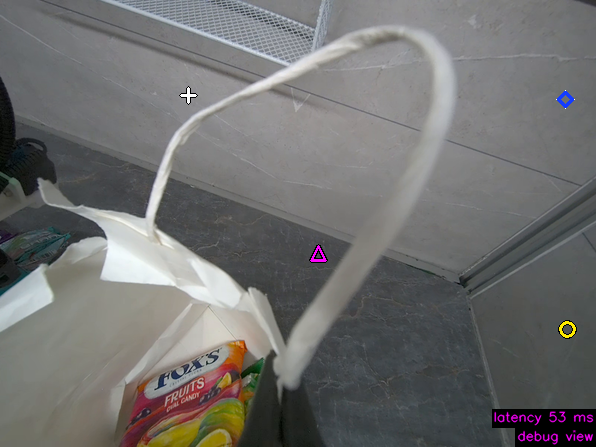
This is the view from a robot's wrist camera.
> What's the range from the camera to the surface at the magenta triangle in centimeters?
48.1
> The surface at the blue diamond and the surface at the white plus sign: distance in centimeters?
52.0
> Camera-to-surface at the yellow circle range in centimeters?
38.9
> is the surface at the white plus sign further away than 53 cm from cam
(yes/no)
no
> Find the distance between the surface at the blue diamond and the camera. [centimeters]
32.4
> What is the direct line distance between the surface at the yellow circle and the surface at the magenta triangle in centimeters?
37.5
